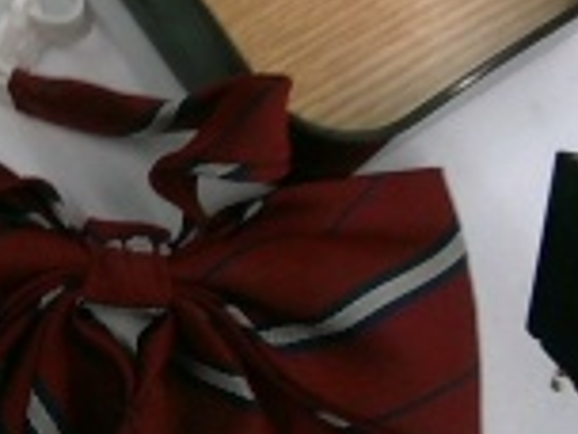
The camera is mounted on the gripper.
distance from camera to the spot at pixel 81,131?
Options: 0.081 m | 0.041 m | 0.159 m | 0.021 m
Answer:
0.159 m
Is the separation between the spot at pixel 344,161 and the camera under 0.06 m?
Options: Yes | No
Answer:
No
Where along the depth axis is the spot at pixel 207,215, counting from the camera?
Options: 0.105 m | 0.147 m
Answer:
0.147 m
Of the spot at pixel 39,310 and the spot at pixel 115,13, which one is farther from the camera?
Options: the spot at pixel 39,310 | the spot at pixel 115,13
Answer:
the spot at pixel 115,13
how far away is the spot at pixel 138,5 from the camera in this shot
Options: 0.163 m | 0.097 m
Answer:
0.163 m
